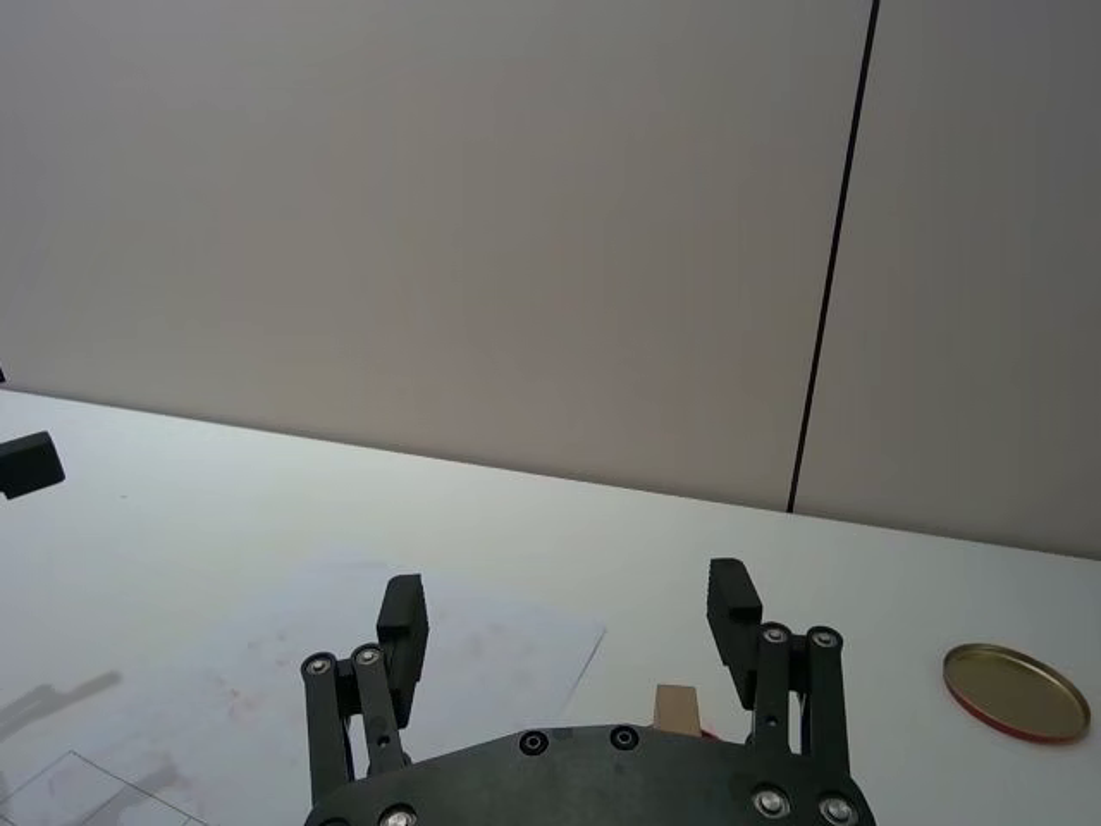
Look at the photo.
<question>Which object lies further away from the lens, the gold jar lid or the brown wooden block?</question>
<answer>The gold jar lid</answer>
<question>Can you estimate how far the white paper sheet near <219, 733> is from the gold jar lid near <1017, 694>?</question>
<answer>Approximately 41.2 cm</answer>
